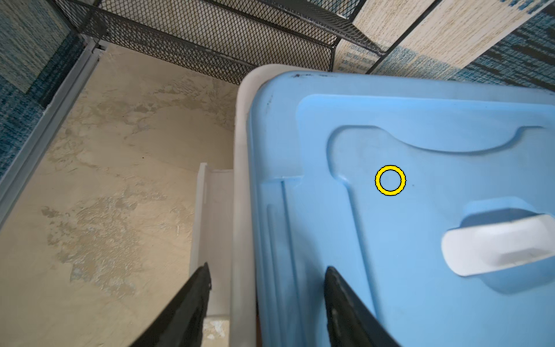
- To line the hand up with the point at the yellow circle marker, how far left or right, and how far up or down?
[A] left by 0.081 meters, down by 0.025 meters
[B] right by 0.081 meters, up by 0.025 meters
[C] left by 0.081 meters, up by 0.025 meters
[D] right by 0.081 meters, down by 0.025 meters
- B
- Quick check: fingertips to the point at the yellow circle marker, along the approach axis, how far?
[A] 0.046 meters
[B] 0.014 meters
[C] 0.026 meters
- A
